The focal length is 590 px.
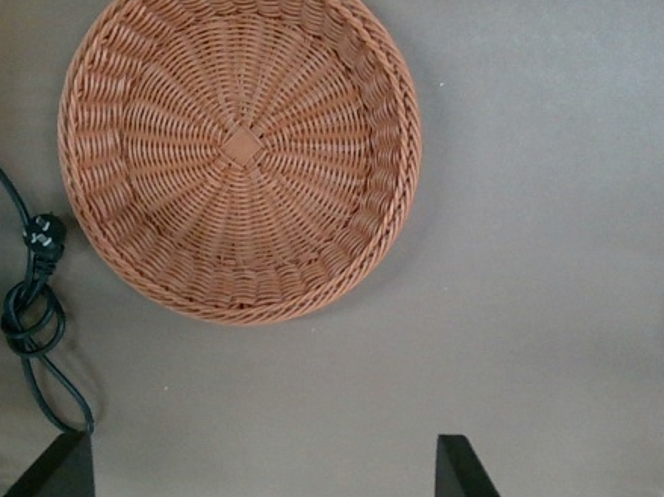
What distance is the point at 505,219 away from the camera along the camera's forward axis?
20.73 inches

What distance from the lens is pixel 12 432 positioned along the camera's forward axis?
1.935 ft

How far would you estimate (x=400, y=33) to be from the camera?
0.495 m

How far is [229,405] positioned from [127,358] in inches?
4.32

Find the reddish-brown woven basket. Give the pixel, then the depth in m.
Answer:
(241, 135), 0.499 m

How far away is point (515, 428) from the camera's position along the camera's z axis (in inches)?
22.42

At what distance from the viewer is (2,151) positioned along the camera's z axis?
52.8cm

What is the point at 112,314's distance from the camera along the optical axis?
558mm

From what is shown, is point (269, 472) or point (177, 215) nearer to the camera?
point (177, 215)

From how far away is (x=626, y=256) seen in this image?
1.739 ft

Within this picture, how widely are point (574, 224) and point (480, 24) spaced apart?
191 millimetres

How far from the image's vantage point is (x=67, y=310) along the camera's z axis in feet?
1.834

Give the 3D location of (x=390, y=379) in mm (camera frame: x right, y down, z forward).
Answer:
(56, 126, 563)

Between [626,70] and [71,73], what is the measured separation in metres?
0.454

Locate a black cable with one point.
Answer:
(37, 324)

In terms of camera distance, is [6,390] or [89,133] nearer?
[89,133]

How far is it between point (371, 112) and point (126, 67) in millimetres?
208

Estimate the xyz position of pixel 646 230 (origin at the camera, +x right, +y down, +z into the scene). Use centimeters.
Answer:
(27.7, -1.6, 52.5)

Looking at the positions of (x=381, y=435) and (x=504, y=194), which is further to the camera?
(x=381, y=435)
